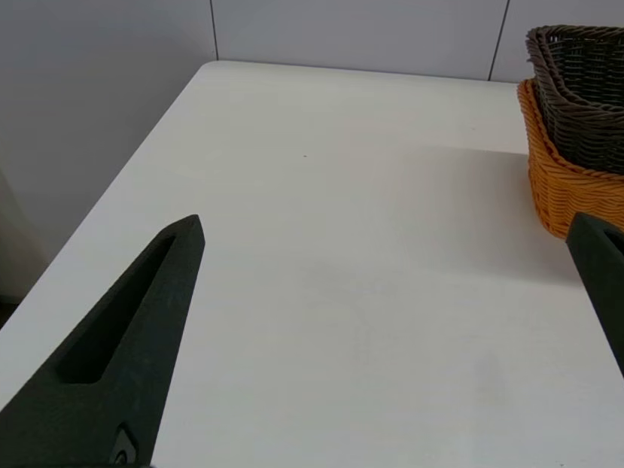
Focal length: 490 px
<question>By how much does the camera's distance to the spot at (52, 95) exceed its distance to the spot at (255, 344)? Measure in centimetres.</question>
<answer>That's about 44.9 centimeters.</answer>
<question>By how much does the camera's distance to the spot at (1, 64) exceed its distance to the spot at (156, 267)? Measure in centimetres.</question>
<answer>That's about 66.4 centimeters.</answer>
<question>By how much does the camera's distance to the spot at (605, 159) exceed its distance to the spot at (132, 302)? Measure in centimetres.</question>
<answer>That's about 28.1 centimeters.</answer>
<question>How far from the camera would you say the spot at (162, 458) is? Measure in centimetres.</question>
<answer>28.1 centimeters.</answer>
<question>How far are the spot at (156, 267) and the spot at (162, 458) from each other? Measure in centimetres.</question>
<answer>I get 22.1 centimeters.</answer>
